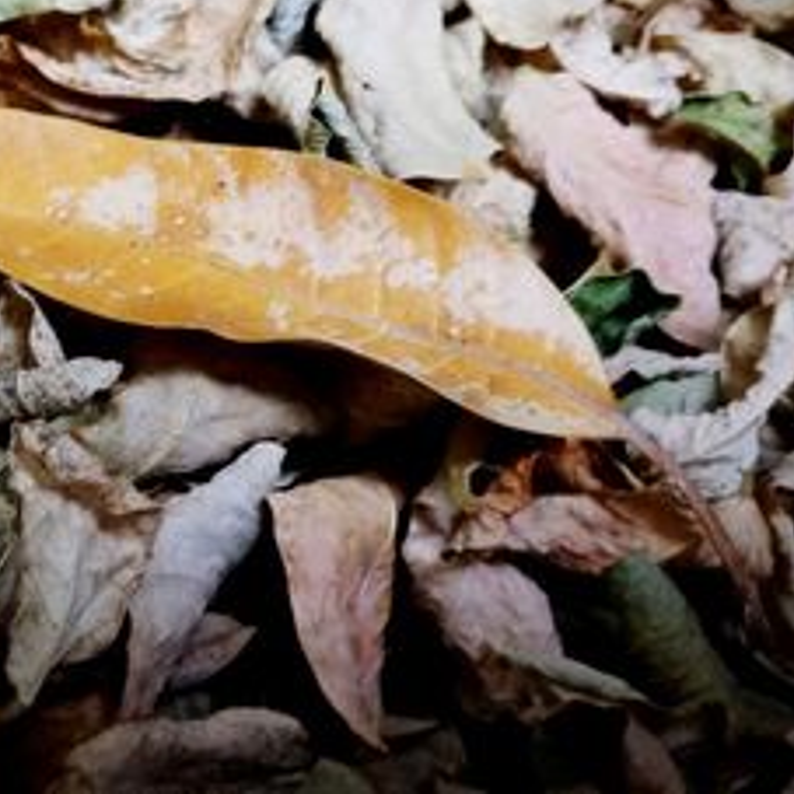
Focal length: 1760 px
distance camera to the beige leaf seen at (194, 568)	11.3 inches
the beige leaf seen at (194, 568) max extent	2.0 inches
